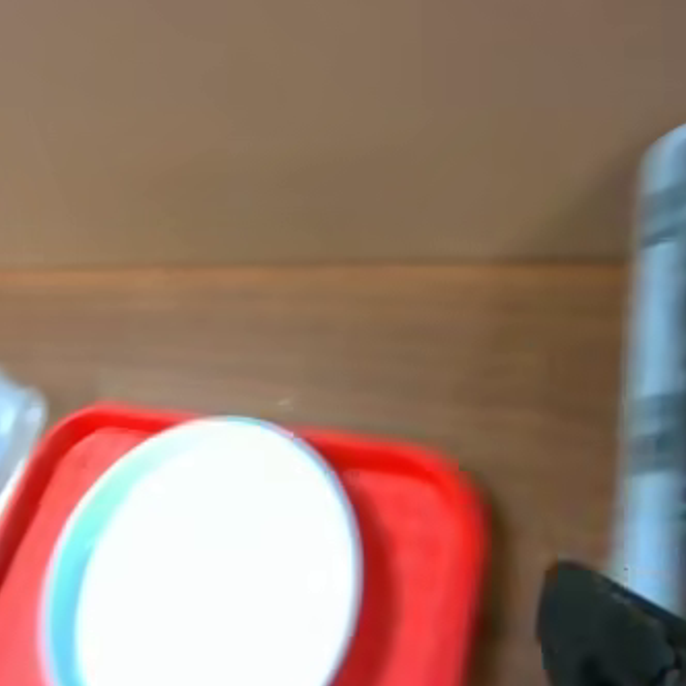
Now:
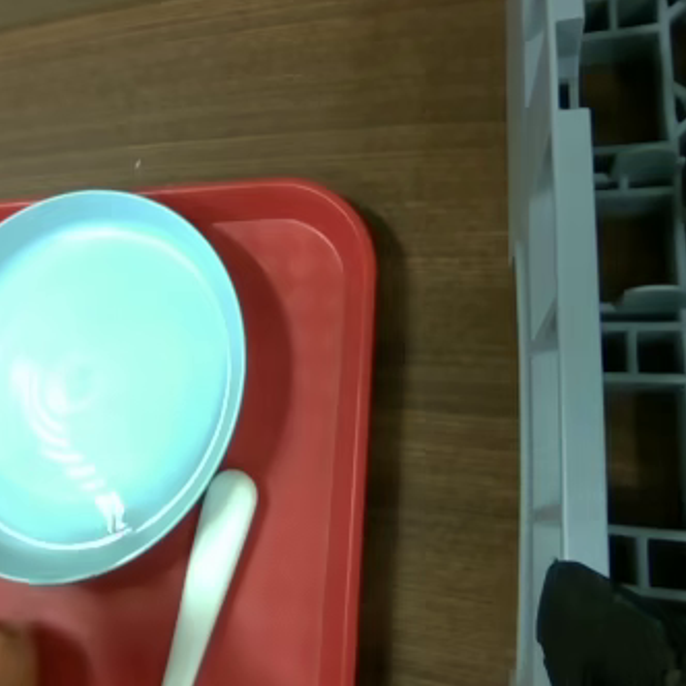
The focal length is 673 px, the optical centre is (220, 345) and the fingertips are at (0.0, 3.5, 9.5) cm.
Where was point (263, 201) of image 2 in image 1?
[393, 462]
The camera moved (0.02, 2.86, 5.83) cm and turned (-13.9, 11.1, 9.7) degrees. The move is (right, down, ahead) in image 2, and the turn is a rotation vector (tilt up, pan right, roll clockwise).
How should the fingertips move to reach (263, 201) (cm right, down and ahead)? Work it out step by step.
Match in image 1: (393, 462)
Lens distortion: small
With the camera's turn undone = (393, 462) rotated by (13.9, -11.1, -9.7) degrees = (261, 278)
Parallax in y = 278 - 201 = 77 px
Pixels from centre = 278 - 345 = -67 px
Depth = (focal length × move down - pixels from centre × move ahead) / parallax = (673 × 2.86 - (-67) × 5.83) / 77 = (1924.78 - (-390.61)) / 77 = 2315.39 / 77 = 30.1 cm
Right of the camera = (x - centre x) × depth / focal length = (263 - 220) × 30.1 / 673 = 1.9 cm
Down from the camera = (y - centre y) × depth / focal length = (201 - 345) × 30.1 / 673 = -6.4 cm
Offset = (right, down, depth) - fingertips = (1.9, -6.4, 30.1) - (0.0, 3.5, 9.5) = (1.9, -9.9, 20.6) cm
Would the fingertips close on that exact spot? no
